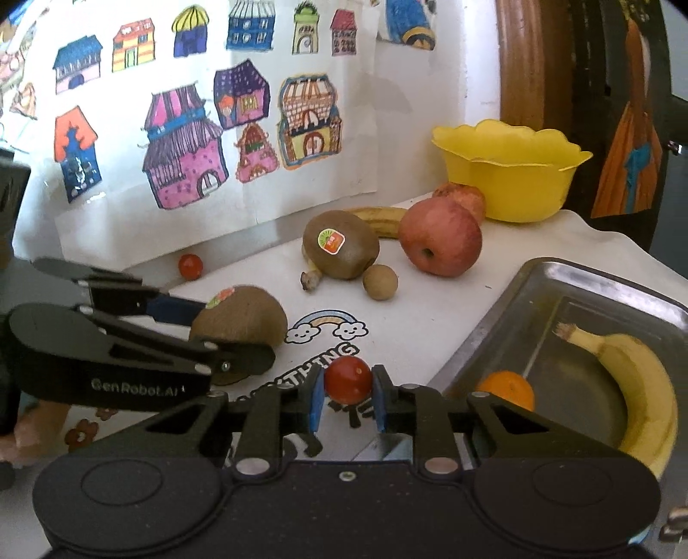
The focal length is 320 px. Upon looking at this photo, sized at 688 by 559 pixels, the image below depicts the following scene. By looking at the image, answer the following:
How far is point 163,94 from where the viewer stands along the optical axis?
202 mm

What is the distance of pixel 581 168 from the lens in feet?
1.758

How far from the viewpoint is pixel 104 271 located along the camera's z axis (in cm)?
16.2

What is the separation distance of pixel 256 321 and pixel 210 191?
0.531 ft

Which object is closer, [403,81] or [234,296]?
[234,296]

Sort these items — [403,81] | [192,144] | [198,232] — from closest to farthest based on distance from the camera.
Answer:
[192,144] < [198,232] < [403,81]

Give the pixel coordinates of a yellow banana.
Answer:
(637,379)

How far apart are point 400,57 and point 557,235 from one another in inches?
12.11

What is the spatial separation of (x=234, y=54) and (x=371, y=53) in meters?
0.175

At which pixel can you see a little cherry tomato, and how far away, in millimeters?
(347,381), 127 millimeters

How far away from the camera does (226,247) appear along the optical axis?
0.305 m

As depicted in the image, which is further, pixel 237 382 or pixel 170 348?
pixel 237 382

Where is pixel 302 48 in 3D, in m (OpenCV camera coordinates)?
(-0.046, -0.257, 0.259)

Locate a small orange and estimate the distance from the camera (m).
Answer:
(510, 389), 0.139 m

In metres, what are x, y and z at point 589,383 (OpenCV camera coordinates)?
(0.155, 0.056, 0.157)

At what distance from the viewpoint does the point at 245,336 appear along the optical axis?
171mm

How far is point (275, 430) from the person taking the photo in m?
0.069

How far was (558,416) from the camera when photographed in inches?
5.67

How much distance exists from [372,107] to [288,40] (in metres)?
0.139

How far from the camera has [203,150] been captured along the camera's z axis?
249 millimetres

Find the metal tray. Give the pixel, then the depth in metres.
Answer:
[508, 310], 0.215 metres
